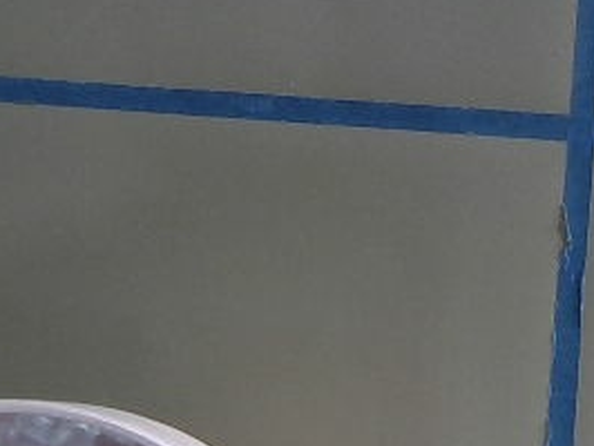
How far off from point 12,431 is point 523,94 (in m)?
0.20

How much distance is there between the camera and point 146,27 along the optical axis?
0.40 meters

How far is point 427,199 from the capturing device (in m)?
0.38

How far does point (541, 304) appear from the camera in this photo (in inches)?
14.69

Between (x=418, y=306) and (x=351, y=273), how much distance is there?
2.8 cm

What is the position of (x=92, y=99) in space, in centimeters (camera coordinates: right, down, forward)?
(-7.8, -4.8, 40.9)

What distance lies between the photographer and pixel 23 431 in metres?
0.34

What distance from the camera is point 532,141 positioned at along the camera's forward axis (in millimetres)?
373

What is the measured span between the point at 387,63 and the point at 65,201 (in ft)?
0.44

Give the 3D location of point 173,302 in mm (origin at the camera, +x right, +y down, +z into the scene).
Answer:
(-46, 29, 402)

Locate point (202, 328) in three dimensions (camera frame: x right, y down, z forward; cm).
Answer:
(-3.5, 3.9, 40.0)

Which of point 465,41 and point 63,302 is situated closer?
point 465,41

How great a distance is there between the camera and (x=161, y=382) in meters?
0.40

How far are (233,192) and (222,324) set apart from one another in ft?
0.16

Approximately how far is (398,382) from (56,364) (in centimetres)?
12.9

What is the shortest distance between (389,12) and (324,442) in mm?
162

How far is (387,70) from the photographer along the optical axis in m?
0.38

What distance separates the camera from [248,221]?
1.299 feet

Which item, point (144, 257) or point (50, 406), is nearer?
point (50, 406)

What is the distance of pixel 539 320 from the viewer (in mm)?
373

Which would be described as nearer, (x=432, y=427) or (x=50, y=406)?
(x=50, y=406)

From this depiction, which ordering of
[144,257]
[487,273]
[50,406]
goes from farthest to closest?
[144,257], [487,273], [50,406]

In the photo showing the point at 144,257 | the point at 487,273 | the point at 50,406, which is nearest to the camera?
the point at 50,406
